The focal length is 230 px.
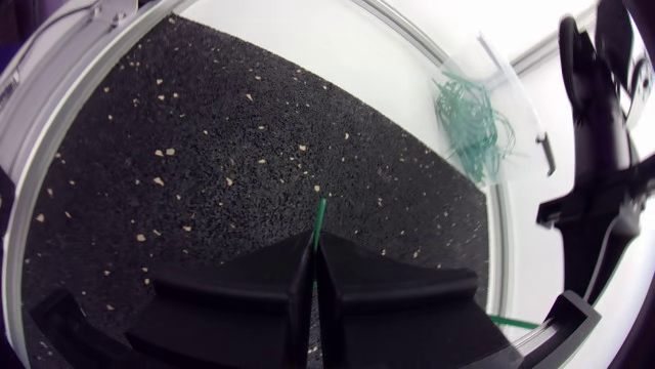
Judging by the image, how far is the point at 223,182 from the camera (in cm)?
15.2

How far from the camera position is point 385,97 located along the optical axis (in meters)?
0.31

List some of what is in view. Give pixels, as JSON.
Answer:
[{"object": "green cable tie", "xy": [319, 219]}]

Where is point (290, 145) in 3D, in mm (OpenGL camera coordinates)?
(-23, 23, -190)

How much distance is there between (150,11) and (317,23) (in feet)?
0.80

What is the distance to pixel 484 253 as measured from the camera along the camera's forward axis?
31.4 cm

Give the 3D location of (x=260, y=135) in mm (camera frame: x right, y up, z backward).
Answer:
(-45, 29, -179)

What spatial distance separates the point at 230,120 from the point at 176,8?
169mm

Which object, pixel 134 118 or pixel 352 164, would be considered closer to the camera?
pixel 134 118

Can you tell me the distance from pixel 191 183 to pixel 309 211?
8.9 cm

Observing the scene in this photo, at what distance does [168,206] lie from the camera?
0.13m

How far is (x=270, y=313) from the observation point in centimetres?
3.7

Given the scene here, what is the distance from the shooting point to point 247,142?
171 mm

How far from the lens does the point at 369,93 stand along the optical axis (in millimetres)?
291

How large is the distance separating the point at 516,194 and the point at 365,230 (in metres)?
0.49

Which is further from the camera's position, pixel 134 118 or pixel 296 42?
pixel 296 42

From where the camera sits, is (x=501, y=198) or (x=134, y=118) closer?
(x=134, y=118)

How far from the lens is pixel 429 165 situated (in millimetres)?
290
